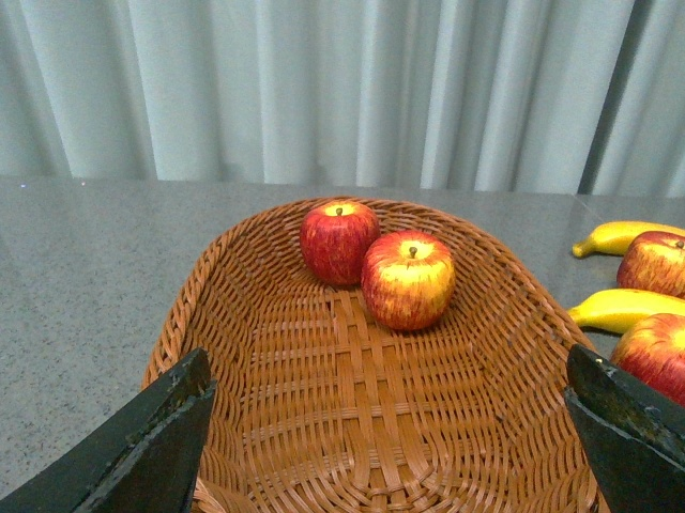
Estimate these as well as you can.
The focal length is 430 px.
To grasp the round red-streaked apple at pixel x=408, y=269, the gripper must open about 7 centimeters.
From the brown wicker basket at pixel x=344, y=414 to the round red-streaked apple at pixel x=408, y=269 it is 11 centimeters.
